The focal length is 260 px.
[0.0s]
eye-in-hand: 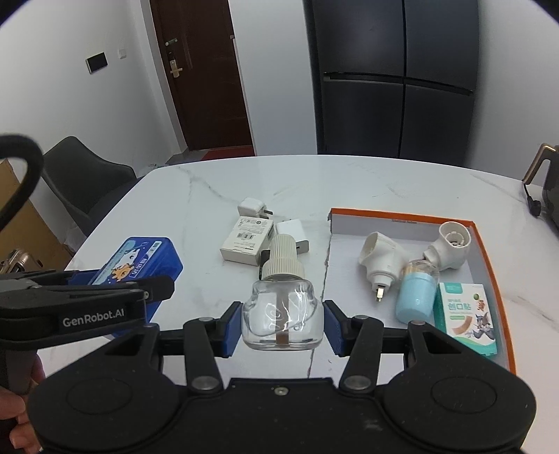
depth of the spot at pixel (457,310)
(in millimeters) 248
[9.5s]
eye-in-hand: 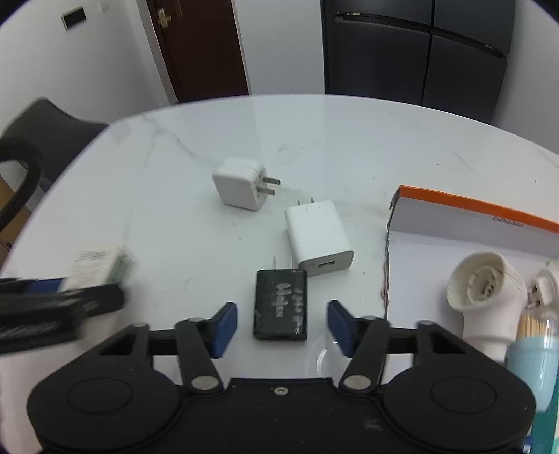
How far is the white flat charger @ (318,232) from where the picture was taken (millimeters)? 187
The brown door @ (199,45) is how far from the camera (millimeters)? 1561
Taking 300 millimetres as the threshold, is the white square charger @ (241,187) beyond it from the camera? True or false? False.
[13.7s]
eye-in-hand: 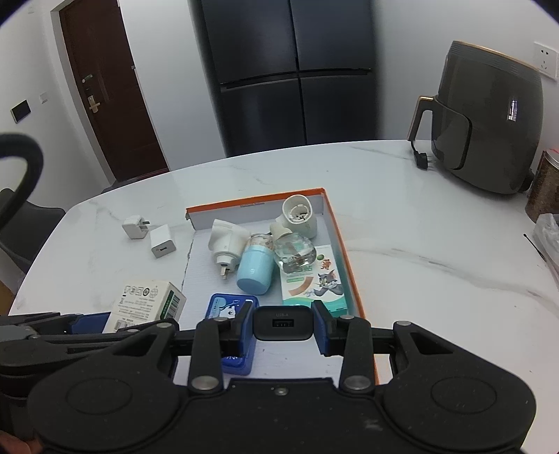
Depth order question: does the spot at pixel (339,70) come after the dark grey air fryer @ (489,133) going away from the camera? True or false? True.
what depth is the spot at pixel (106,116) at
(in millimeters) 1803
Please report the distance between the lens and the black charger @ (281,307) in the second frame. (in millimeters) 161
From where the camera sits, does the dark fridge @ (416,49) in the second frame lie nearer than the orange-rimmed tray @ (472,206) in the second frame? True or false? False.
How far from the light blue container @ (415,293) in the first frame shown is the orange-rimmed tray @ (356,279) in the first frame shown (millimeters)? 91
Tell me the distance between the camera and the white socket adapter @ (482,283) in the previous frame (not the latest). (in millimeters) 130
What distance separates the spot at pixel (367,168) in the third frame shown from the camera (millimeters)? 534
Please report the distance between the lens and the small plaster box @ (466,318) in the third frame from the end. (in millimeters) 238
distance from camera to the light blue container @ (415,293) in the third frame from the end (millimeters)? 266
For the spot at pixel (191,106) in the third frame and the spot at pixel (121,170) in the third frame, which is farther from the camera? spot at pixel (121,170) in the third frame
